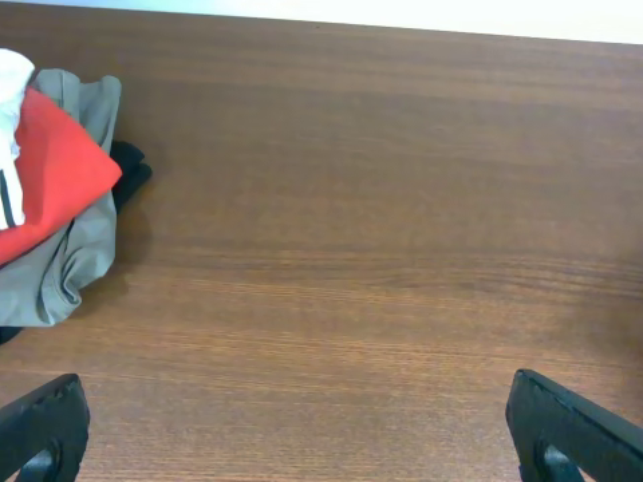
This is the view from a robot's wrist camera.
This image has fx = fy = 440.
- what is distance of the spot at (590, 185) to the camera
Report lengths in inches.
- The depth is 20 inches.
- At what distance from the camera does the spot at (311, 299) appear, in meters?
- It's 0.40 meters away.
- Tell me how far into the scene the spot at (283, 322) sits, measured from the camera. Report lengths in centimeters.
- Depth: 39 centimeters.
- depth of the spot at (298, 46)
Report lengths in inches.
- 24 inches or so.
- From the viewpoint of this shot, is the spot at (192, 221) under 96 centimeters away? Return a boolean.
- true
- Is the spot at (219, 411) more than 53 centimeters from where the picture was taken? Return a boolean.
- false
